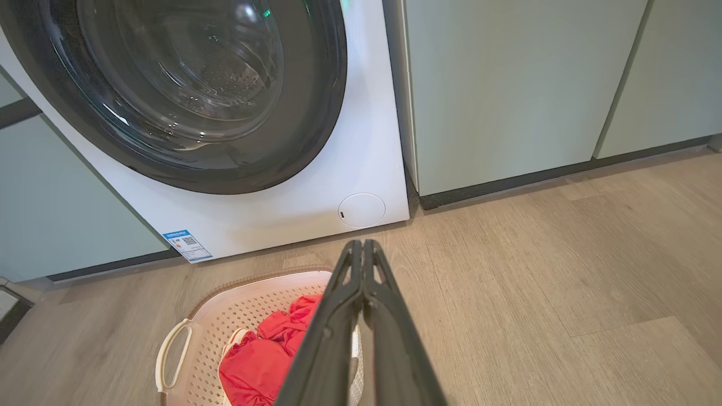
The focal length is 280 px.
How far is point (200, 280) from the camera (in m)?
0.74
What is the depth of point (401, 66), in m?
0.49
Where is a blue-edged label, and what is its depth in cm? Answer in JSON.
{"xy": [181, 240], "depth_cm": 69.2}
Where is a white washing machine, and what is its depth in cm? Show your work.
Location: (219, 100)
Opposite edges: (61, 131), (398, 131)
Span in pixels = 398 - 61 = 337 px
True span ≈ 62.4 cm
Distance from the camera = focal length × true span / span in pixels = 280 × 62.4 / 337 = 51.8 cm
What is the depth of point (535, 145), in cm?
61.0
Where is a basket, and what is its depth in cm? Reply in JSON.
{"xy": [237, 309], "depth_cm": 52.9}
